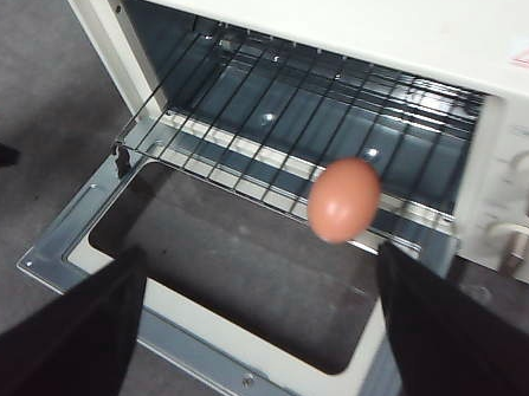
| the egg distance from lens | 34.7 centimeters |
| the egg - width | 4.7 centimeters |
